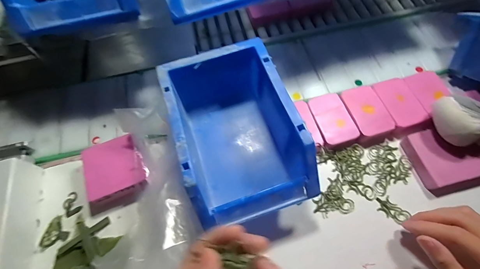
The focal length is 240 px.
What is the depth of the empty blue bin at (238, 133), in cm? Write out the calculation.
Edges: (217, 48), (265, 214)
True span ≈ 19.9 cm
Span in pixels = √((265 − 217)² + (214 − 48)²) = 173 px
Distance = focal length × true span ÷ span in pixels = 240 × 19.9 ÷ 173 = 27.6 cm
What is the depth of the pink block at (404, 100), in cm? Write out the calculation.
Edges: (387, 80), (415, 124)
True span ≈ 7.1 cm
Span in pixels = √((415 − 387)² + (124 − 80)²) = 52 px
Distance = focal length × true span ÷ span in pixels = 240 × 7.1 ÷ 52 = 32.8 cm
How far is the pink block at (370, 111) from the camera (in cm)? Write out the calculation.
Edges: (355, 87), (382, 133)
True span ≈ 7.2 cm
Span in pixels = √((382 − 355)² + (133 − 87)²) = 53 px
Distance = focal length × true span ÷ span in pixels = 240 × 7.2 ÷ 53 = 32.6 cm
